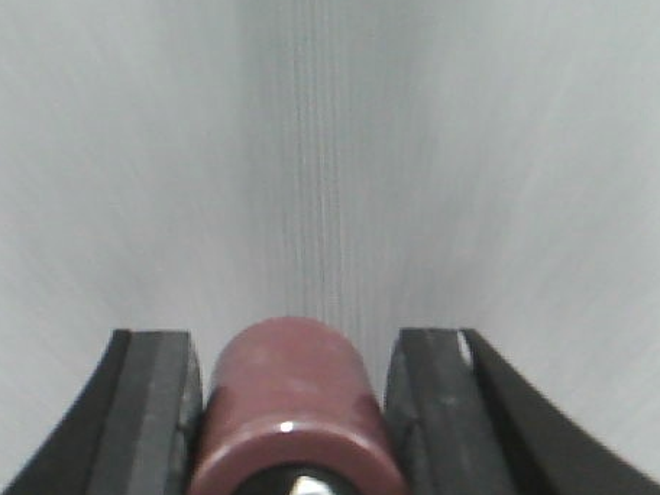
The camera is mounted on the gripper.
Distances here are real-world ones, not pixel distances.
The spot at pixel x=307, y=129 lies at a distance from the spot at pixel x=107, y=297 of about 7.9 centimetres.
The depth of the spot at pixel x=307, y=129 is 21.8 centimetres.
The spot at pixel x=429, y=172 lies at roughly 22.0 centimetres from the camera.
The 3D distance between the spot at pixel x=429, y=172 and the spot at pixel x=599, y=133 comes to 5.3 centimetres.
The distance separating the spot at pixel x=291, y=42 and the spot at pixel x=585, y=417 is roughly 14.1 centimetres.
The spot at pixel x=291, y=42 has a depth from the camera of 21.7 centimetres.
